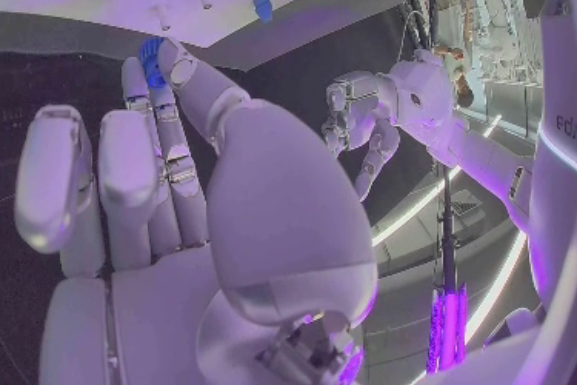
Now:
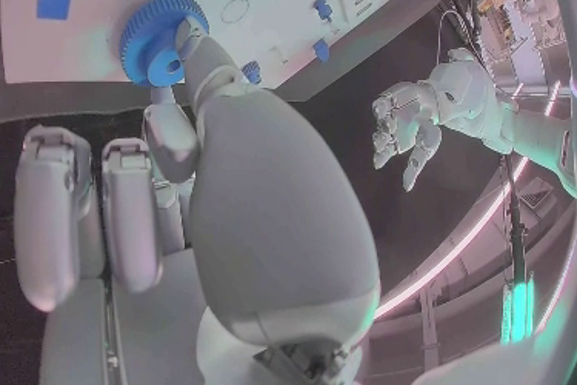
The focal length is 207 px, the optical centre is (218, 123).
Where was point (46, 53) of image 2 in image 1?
out of view
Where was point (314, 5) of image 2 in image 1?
out of view
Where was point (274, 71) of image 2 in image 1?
[200, 22]
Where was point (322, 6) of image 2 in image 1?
out of view
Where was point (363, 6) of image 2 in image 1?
out of view
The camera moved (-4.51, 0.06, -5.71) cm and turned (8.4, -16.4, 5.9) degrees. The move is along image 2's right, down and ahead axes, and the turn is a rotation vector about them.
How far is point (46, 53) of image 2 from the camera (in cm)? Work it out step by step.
Match in image 1: out of view, so can't triangulate
Depth ≈ 9.3 cm
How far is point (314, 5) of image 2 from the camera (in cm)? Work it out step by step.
Match in image 1: out of view, so can't triangulate
Depth ≈ 18.3 cm
